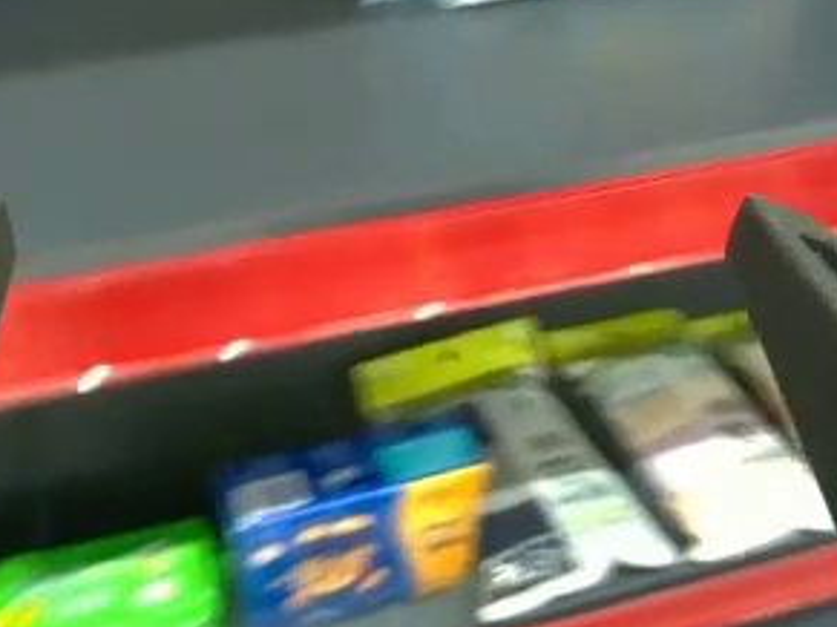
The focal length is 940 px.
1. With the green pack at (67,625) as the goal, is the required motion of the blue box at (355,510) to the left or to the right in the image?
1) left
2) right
1
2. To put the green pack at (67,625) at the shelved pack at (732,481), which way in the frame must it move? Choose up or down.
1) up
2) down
1
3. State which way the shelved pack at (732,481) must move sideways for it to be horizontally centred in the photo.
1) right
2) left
2
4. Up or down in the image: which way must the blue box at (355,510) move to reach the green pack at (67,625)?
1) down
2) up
1
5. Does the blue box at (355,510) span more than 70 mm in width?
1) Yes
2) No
1
